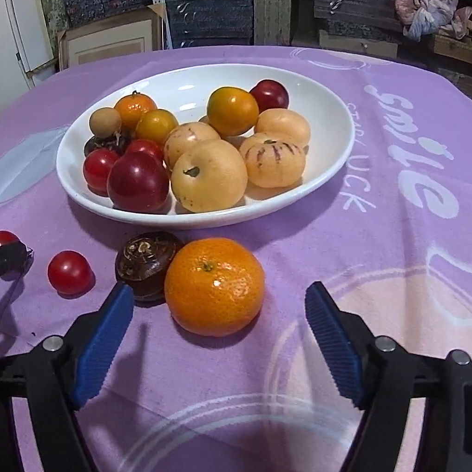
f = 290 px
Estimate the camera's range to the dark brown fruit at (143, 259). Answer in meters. 0.146 m
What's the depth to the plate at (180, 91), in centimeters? 31.2 cm
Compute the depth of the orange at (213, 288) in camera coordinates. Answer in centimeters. 11.5 cm
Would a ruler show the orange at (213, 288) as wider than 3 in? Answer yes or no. No
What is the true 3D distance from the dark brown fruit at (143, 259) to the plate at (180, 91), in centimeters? 23.6 cm
